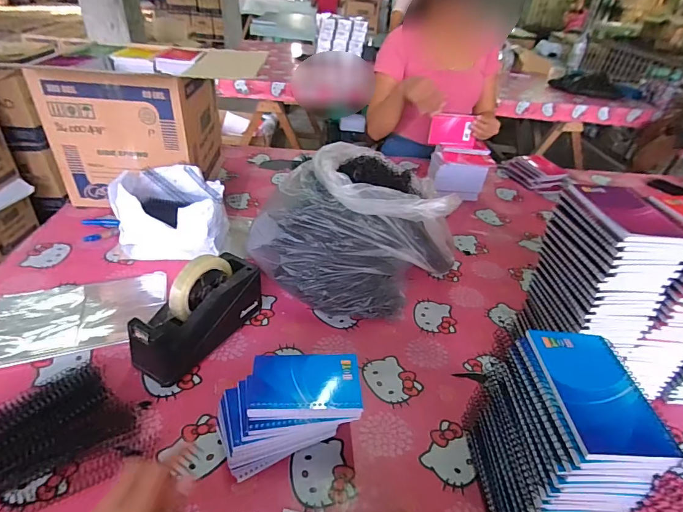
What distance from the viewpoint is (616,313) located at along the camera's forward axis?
487 millimetres

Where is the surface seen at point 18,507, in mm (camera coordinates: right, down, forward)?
(-347, 270, 431)

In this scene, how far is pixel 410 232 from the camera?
28.36 inches

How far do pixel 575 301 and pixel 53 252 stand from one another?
3.025ft

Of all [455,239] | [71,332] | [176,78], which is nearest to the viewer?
[71,332]

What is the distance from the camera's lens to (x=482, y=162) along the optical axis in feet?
3.819

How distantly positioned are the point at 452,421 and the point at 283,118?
2.078m

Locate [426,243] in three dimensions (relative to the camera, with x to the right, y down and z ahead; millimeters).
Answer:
(160, -24, 748)

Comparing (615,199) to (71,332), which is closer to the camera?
(615,199)

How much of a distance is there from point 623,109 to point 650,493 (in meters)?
2.620

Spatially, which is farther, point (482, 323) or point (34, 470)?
point (482, 323)

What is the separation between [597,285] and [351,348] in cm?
35.9

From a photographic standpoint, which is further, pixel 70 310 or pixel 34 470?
pixel 70 310

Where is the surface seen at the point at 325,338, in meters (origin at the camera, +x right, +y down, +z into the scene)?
(-0.027, 0.138, 0.664)

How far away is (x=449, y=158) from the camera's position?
119.6 centimetres

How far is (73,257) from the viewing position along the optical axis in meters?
0.791

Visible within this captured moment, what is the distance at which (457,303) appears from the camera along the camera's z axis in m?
0.750

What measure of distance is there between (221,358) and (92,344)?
0.675 feet

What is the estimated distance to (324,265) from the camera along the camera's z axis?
659mm

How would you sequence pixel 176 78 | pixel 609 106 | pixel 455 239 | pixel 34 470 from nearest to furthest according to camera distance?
pixel 34 470, pixel 176 78, pixel 455 239, pixel 609 106

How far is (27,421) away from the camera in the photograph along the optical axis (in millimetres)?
473

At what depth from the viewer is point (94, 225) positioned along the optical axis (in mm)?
881

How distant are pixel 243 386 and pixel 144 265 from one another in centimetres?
41.3
